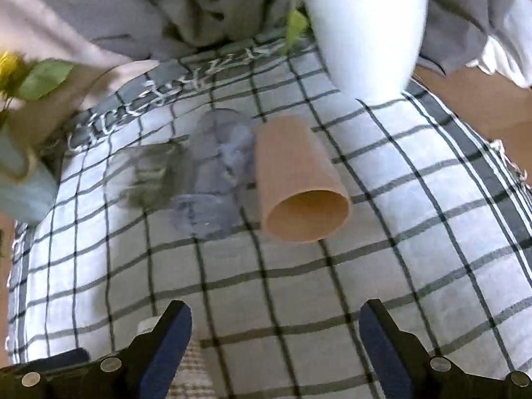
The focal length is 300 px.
What's the grasp width for the tan cup? It may not be in the frame, in which case answer "N/A".
Roughly 6.5 cm
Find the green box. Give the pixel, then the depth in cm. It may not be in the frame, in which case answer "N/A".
N/A
Where in the image do you see the white plant pot, and how far from the camera (in cm)? It may not be in the frame, in which case answer "N/A".
column 366, row 34, 23.1 cm
